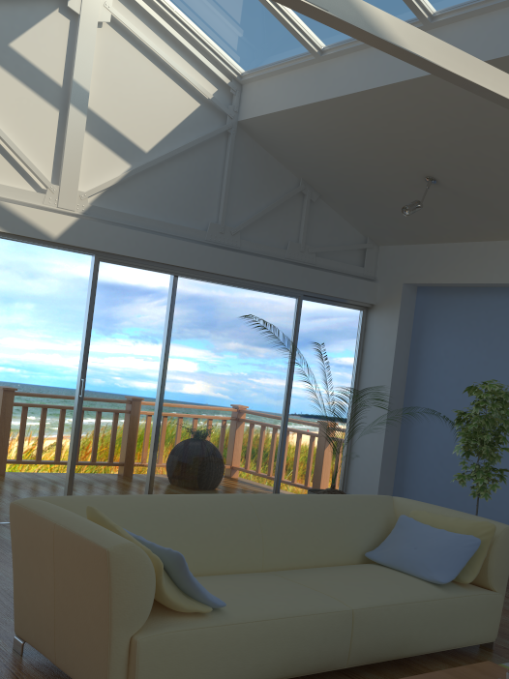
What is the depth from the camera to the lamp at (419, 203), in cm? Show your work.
Edge pixels: (434, 177), (404, 216)
Real span across the line of sight ≈ 37.4 cm
Span in the image = √((434 - 404)² + (216 - 177)²) = 49 px
Focal length ≈ 860 px
Depth = focal length · real span / span in the image = 860 · 37.4 / 49 = 656.4 cm
